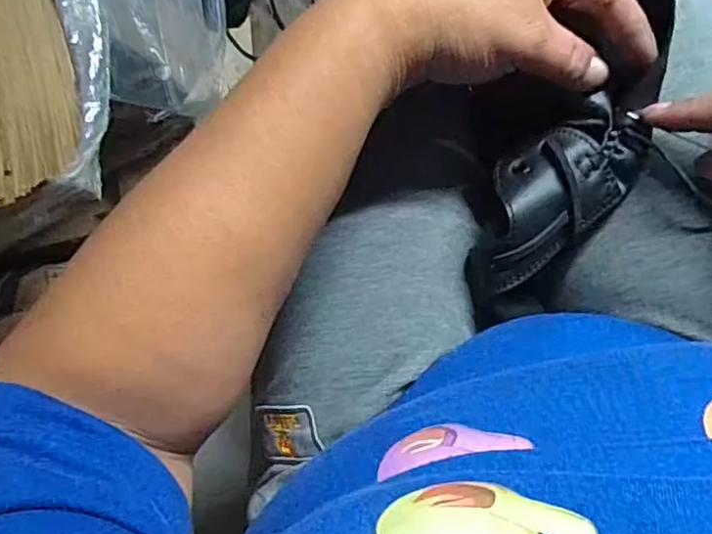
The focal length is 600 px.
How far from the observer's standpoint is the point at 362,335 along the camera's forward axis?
304mm

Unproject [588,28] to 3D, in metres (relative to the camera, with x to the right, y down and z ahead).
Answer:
(0.105, -0.108, 0.273)

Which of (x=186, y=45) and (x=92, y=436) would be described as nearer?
(x=92, y=436)

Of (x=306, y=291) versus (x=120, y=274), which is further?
(x=306, y=291)

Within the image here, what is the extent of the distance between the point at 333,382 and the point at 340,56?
0.16 meters

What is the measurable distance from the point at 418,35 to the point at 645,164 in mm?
136

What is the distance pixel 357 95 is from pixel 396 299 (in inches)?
4.45

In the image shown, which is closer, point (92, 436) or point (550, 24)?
point (92, 436)

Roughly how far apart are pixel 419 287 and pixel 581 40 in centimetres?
13.5

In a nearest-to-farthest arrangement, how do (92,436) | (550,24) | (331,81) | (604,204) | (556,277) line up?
(92,436) → (331,81) → (550,24) → (604,204) → (556,277)

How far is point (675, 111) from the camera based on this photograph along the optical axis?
270 millimetres

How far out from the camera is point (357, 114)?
0.23 meters

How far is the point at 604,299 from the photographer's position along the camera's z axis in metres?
0.32

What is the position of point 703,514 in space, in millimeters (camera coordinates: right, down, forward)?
(77, 55, 132)

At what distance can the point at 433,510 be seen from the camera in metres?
0.15

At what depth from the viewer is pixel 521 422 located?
0.20 m

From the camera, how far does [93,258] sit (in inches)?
8.32

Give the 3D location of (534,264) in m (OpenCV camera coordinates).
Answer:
(0.089, -0.001, 0.299)

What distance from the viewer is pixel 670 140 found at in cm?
28.8

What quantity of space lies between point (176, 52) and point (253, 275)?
330mm

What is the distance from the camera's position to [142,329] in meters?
0.21

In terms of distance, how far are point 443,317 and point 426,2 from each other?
0.498 feet

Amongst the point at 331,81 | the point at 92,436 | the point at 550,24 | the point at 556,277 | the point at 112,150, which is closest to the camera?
the point at 92,436
